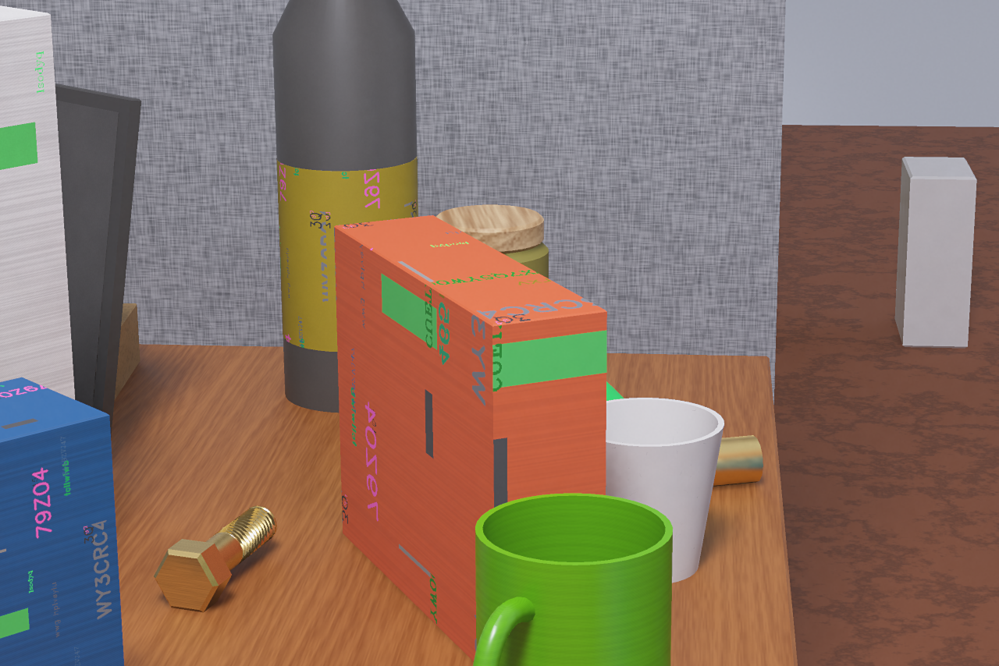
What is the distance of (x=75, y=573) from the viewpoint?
34.00 inches

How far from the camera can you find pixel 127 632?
1071 millimetres

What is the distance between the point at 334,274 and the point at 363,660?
38.2 cm

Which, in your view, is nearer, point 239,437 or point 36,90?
point 36,90

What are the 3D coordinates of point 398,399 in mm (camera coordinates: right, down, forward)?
(-49, 33, 1086)

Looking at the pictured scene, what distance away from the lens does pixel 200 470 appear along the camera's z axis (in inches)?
50.84

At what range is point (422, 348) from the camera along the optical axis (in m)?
1.046

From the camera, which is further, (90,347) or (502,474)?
(90,347)

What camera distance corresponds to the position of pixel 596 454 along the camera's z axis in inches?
39.45

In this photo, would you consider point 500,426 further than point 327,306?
No

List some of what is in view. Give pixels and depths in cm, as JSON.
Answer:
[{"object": "box", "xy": [456, 401], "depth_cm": 101.4}]

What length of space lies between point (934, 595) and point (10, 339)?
6.102 feet

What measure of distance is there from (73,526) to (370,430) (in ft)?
0.951

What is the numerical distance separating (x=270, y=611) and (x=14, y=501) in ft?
0.904

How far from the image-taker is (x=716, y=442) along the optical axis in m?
1.110

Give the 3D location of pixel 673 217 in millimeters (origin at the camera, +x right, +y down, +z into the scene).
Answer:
(130, -86, 1649)

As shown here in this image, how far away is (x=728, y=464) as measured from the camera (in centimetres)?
124.7

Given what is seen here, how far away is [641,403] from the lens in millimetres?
1161
